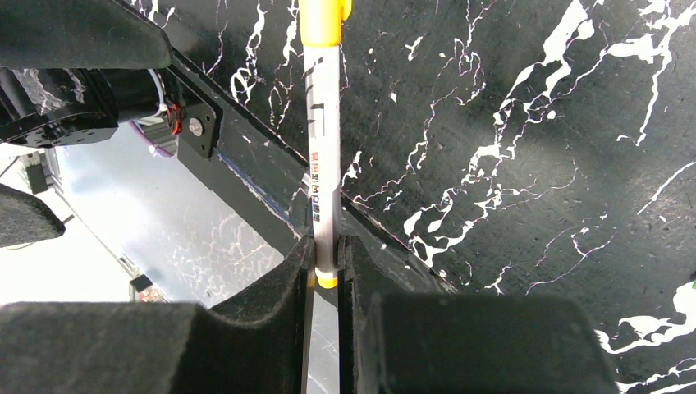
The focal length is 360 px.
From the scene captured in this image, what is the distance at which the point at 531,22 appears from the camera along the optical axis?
185mm

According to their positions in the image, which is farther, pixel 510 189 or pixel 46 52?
pixel 510 189

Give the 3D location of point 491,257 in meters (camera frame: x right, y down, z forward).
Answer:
(0.103, 0.041, 0.255)

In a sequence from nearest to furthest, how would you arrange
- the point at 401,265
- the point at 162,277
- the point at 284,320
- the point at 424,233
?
the point at 284,320
the point at 424,233
the point at 401,265
the point at 162,277

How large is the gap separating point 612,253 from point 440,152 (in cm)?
11.9

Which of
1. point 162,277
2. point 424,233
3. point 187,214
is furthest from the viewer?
point 162,277

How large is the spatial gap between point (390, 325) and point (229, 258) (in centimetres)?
47.8

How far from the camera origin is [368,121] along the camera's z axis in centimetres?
26.6

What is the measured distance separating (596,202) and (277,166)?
0.260 meters

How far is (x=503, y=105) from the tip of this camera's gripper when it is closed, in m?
0.138

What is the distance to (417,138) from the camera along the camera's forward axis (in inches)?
9.83

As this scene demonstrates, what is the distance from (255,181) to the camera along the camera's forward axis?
1.236 feet

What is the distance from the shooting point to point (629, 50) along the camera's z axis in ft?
0.552

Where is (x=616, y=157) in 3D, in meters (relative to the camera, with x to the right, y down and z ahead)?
(0.143, -0.023, 0.188)

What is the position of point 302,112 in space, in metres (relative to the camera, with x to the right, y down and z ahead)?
(-0.038, -0.074, 0.298)

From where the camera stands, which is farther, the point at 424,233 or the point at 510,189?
the point at 424,233

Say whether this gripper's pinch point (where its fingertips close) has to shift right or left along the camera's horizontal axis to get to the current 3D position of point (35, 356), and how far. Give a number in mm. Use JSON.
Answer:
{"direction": "left", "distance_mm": 19}

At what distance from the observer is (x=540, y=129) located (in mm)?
204

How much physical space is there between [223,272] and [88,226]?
0.502m

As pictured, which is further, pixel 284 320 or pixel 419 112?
pixel 419 112

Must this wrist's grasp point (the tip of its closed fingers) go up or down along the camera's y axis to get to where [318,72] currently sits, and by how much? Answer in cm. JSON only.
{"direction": "up", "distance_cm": 5.3}

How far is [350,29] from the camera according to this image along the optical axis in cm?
24.4

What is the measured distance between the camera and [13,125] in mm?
279

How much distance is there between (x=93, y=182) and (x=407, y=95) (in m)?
0.656

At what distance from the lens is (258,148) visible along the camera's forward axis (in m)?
0.354

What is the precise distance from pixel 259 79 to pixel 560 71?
0.751ft

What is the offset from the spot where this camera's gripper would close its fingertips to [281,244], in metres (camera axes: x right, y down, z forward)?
(-0.064, 0.030, 0.240)
